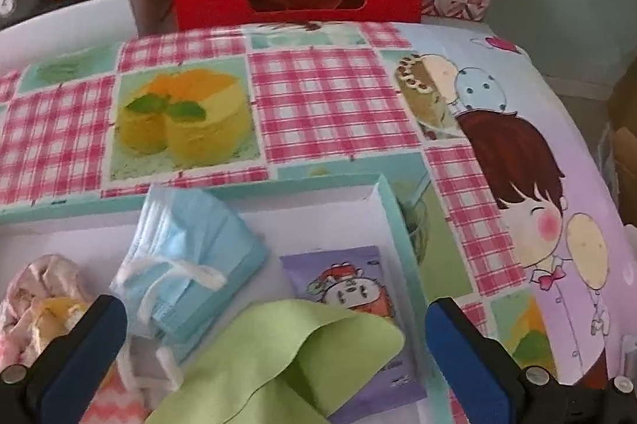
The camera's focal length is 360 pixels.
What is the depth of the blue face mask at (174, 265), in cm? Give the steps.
Actual size ≈ 6.2 cm
Edge pixels: (135, 233), (225, 306)
Apparent size = √((225 - 135)² + (306 - 233)²) = 116 px
Depth = focal length · actual size / apparent size = 360 · 6.2 / 116 = 19.2 cm
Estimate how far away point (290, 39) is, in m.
0.32
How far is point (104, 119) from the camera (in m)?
0.27
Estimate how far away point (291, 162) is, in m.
0.25
